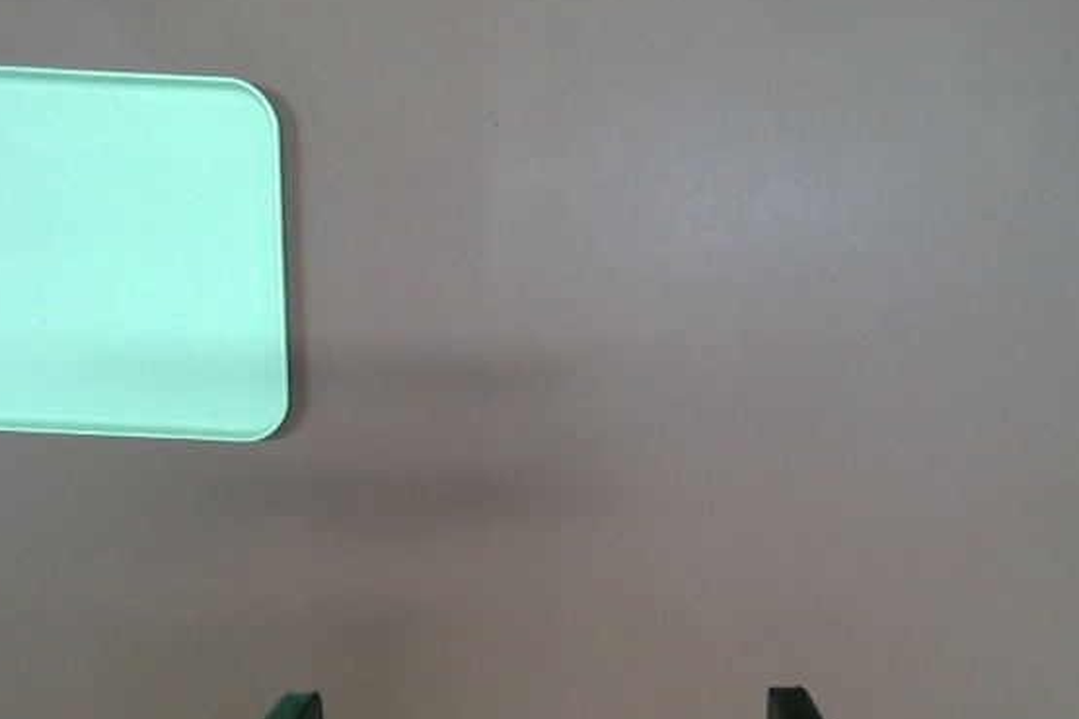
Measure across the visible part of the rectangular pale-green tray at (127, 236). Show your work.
True span: about 26.8 cm
Edge pixels: (128, 75), (128, 435)
Span in the image = 435 - 75 = 360 px
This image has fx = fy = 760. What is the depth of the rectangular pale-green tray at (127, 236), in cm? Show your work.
Depth = focal length * true span / span in the image = 760 * 26.8 / 360 = 56.6 cm
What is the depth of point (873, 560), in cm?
60.6
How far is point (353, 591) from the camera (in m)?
0.619
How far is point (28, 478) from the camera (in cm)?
60.3
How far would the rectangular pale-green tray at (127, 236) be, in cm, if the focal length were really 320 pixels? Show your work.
Depth = focal length * true span / span in the image = 320 * 26.8 / 360 = 23.8 cm
